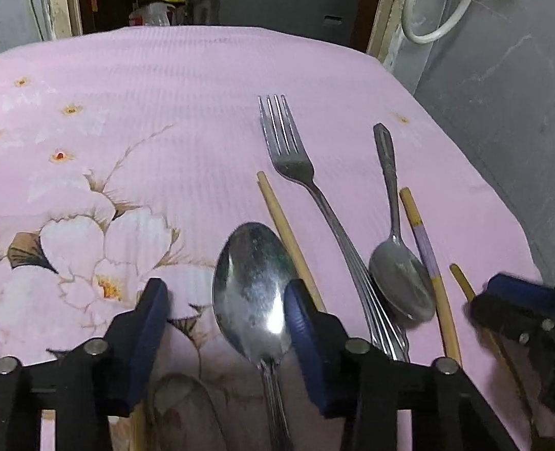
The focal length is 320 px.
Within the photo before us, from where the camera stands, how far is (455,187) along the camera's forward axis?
21.2 centimetres

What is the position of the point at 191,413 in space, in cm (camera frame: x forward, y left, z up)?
(9.9, 2.9, -7.1)

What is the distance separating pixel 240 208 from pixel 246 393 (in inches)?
3.53

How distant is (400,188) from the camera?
19.6 centimetres

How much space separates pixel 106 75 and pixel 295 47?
18.8 cm

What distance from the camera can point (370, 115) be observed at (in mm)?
245

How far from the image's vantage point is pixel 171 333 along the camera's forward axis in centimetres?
11.6

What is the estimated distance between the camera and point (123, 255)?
13.0 centimetres

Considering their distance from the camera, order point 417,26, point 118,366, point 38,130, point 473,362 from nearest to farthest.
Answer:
point 118,366
point 473,362
point 38,130
point 417,26

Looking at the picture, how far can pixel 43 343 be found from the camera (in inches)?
3.83

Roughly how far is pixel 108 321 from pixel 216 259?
5.5 cm

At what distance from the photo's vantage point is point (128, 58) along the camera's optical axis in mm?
219

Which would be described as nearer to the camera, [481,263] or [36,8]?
[481,263]

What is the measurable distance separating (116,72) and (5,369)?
0.23m

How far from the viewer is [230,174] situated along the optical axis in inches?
6.80

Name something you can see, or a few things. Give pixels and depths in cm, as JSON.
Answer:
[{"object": "big spoon", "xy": [252, 290], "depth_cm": 11.8}]

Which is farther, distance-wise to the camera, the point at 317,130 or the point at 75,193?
the point at 317,130

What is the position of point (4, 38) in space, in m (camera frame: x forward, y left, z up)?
(0.354, 0.516, 0.367)
